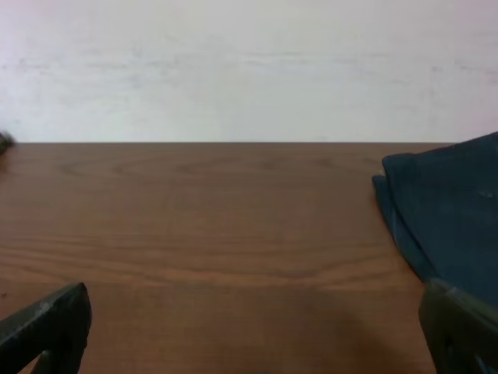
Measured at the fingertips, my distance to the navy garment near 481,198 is 39.4 cm.
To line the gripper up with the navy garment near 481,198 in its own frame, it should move 26.3 cm to the right and 10.3 cm down.
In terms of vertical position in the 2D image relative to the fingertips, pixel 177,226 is further up.
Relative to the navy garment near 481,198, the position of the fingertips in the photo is lower.
